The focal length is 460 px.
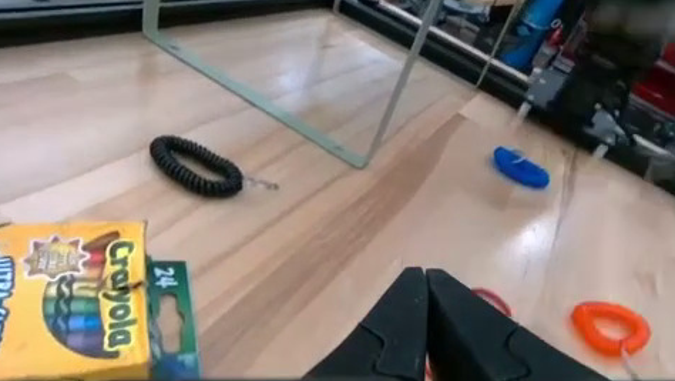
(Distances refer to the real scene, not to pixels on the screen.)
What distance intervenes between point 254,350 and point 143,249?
0.064 meters

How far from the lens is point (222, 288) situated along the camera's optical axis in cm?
22.6

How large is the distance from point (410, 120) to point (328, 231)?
0.208 metres

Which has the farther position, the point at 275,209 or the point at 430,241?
the point at 430,241

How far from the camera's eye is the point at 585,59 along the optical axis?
541 millimetres

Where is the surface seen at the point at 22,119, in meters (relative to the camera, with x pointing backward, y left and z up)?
(-0.282, 0.178, 0.040)

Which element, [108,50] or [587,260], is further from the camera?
[108,50]

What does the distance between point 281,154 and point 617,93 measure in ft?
1.460

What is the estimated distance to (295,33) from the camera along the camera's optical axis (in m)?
0.540

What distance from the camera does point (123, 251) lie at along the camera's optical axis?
195 millimetres

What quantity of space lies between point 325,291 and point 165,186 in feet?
0.360

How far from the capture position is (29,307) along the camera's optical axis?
0.169 meters

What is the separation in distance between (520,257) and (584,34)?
0.346 m

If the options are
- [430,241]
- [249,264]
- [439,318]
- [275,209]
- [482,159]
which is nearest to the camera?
[439,318]

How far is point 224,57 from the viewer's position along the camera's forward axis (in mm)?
430

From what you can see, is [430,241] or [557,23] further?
[557,23]

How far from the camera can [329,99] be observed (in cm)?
43.2

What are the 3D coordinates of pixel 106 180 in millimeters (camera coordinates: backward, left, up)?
(-262, 124, 5)

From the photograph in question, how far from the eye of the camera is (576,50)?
54.5cm

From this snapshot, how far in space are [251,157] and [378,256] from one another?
4.38 inches

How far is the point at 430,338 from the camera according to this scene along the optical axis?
0.086 meters

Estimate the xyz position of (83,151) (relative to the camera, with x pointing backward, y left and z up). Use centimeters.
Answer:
(-27.5, 14.2, 2.1)

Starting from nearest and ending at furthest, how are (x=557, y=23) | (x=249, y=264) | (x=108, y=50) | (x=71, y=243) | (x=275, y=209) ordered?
(x=71, y=243)
(x=249, y=264)
(x=275, y=209)
(x=108, y=50)
(x=557, y=23)
